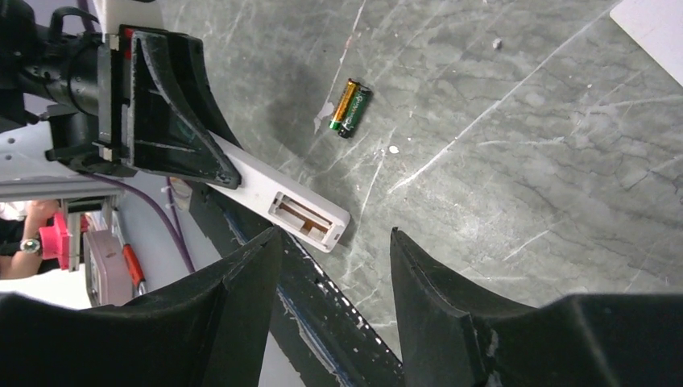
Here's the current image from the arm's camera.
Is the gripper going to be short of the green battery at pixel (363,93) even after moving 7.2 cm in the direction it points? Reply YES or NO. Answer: YES
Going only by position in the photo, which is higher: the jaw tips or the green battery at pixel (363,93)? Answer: the green battery at pixel (363,93)
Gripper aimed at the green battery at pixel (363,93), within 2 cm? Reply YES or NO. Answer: NO
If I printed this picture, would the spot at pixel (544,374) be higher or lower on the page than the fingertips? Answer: lower
